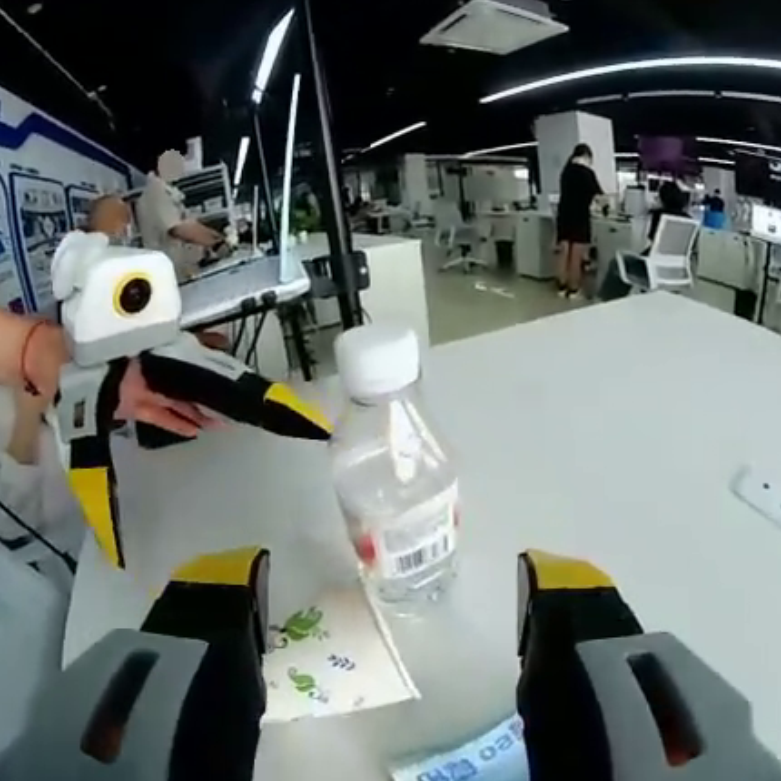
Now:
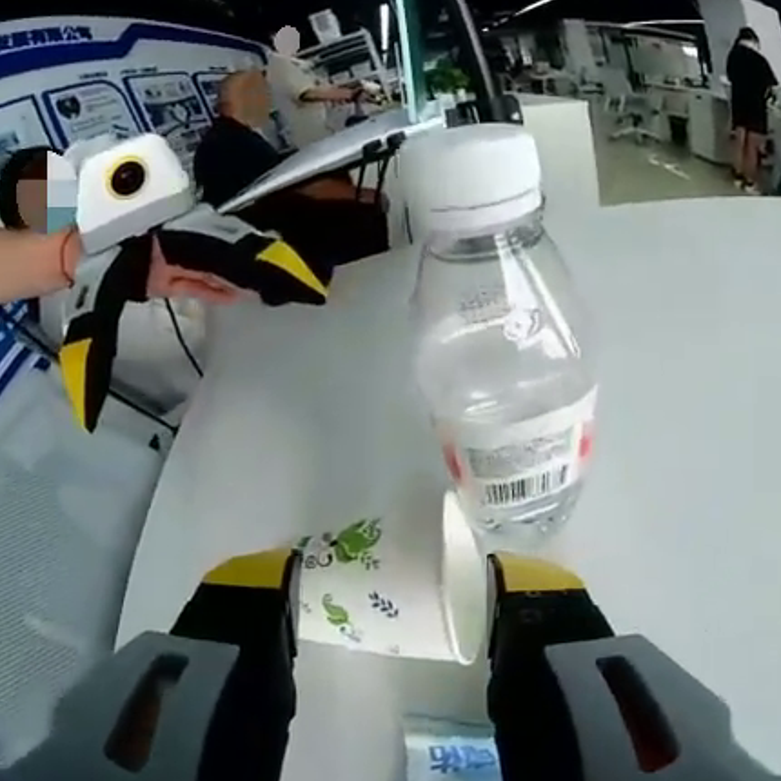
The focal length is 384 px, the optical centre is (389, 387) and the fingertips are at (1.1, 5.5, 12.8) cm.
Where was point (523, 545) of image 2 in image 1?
[422, 611]
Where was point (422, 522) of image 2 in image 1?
[351, 598]
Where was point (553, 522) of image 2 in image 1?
[440, 590]
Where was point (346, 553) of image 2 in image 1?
[297, 633]
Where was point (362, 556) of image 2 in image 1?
[312, 632]
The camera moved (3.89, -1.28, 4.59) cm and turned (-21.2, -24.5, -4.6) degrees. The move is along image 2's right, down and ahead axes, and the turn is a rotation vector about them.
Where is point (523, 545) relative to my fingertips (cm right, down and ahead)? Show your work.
Match in image 1: (422, 611)
Lens distortion: too large to triangulate
Depth by eye ≈ 16.9 cm
Right of the camera ≈ 6.6 cm
Down from the camera ≈ 7.8 cm
Offset = (right, down, depth) - fingertips = (6.6, 7.8, 16.9) - (1.1, 5.5, 12.8) = (5.5, 2.3, 4.1) cm
If I closed now, would that point be between the fingertips? no
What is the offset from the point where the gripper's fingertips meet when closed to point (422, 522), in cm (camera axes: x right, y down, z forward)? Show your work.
Match in image 1: (351, 598)
Lens distortion: too large to triangulate
Depth by eye ≈ 13.7 cm
Right of the camera ≈ 1.2 cm
Down from the camera ≈ 5.1 cm
Offset = (right, down, depth) - fingertips = (1.2, 5.1, 13.7) - (1.1, 5.5, 12.8) = (0.1, -0.4, 0.9) cm
If I closed now, would that point be between the fingertips? maybe
